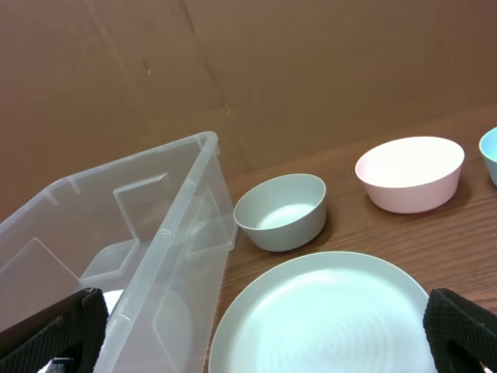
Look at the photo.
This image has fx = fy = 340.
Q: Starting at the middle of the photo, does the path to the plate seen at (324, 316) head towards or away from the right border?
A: Towards.
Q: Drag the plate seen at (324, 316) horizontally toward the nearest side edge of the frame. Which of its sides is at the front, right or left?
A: Right.
